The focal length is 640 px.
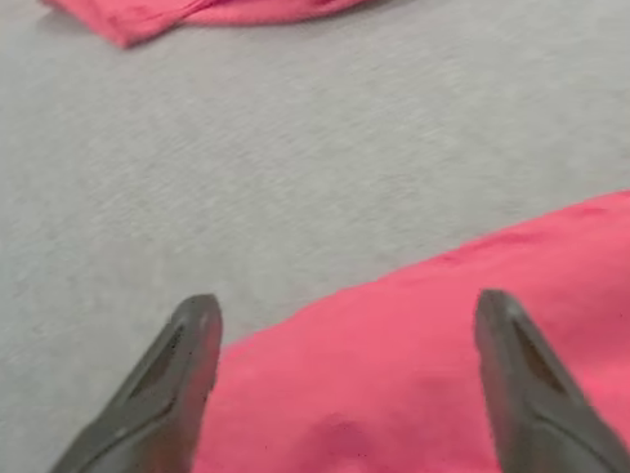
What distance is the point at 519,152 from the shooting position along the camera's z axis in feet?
0.946

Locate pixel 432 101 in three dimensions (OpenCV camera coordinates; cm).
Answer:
(6.0, -6.8, 32.3)

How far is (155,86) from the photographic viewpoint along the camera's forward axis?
37.3 centimetres

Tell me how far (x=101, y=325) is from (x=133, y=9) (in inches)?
9.23

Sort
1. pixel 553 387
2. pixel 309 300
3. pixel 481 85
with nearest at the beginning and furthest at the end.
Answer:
pixel 553 387
pixel 309 300
pixel 481 85

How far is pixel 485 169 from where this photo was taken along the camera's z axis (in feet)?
0.935

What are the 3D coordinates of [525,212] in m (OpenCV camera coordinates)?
(0.088, -0.010, 0.264)

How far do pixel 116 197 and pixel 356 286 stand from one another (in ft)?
0.470

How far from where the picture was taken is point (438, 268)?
242 mm

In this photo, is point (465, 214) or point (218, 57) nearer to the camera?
point (465, 214)

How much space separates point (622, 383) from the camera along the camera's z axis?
8.01 inches

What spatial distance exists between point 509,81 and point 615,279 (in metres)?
0.146

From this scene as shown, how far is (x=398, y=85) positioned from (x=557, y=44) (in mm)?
90

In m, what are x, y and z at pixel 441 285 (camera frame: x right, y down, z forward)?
(0.046, 0.018, 0.230)

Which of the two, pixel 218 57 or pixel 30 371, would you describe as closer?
pixel 30 371

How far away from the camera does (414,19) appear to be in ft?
1.233

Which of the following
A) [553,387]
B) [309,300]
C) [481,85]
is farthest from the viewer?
[481,85]

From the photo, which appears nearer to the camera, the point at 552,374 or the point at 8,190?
the point at 552,374

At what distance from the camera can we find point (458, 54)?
34.7cm

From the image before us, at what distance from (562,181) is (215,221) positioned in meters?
0.155

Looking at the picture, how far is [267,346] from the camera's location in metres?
0.221

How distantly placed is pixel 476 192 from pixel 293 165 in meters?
0.088

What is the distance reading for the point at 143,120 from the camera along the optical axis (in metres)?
0.356
